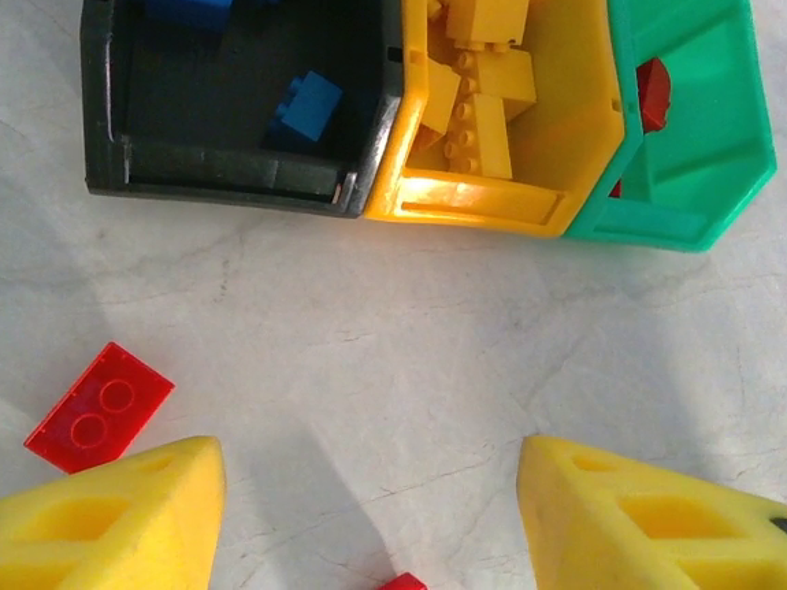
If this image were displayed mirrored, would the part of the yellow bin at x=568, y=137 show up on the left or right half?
left
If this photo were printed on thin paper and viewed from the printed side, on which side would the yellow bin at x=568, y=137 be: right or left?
right
